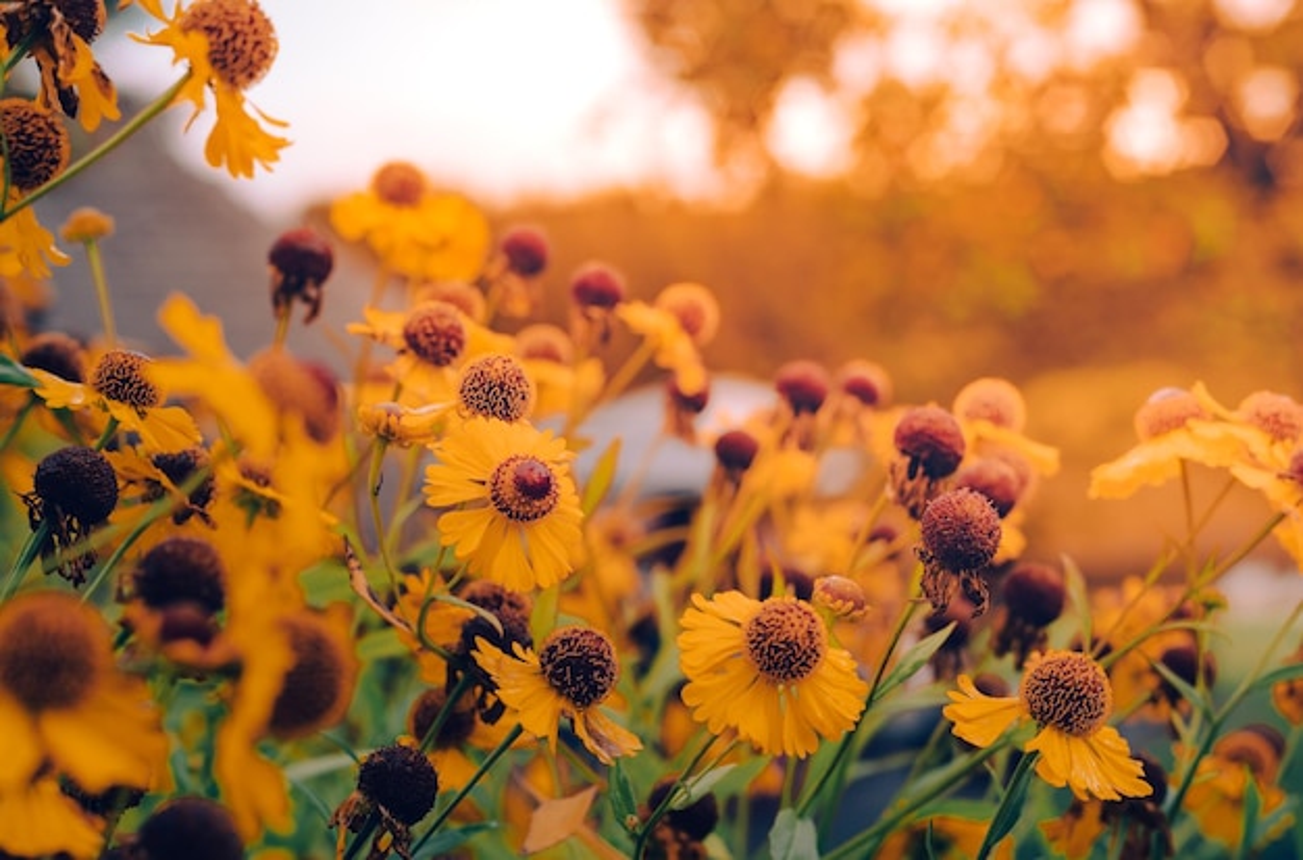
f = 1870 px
How long do you think the spherical seed pod @ (313, 679) is?
(A) 14.5 cm
(B) 7.4 cm
(C) 2.0 cm
(D) 3.8 cm
C
What's the real length of the dried flower head @ (71, 504), longest dimension?
(A) 2.3 cm
(B) 3.5 cm
A
How long is the yellow flower @ (1058, 725) physically?
(A) 39.7 cm
(B) 8.9 cm
(C) 4.2 cm
(D) 18.8 cm
C
